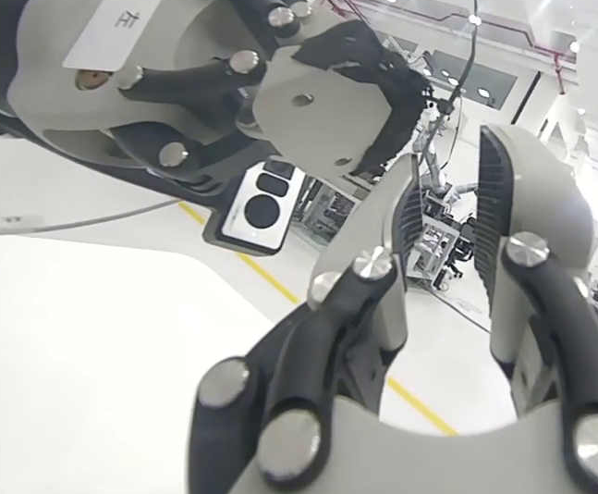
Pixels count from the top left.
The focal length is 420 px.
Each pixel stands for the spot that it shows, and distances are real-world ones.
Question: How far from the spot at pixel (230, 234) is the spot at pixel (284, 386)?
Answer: about 0.173 m

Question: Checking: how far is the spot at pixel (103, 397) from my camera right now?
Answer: about 0.534 m

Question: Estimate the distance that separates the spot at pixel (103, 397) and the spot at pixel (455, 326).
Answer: about 3.831 m

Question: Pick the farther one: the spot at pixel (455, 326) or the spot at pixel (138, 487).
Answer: the spot at pixel (455, 326)

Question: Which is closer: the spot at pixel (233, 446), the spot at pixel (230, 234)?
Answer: the spot at pixel (233, 446)

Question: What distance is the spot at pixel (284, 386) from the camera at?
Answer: about 0.078 m

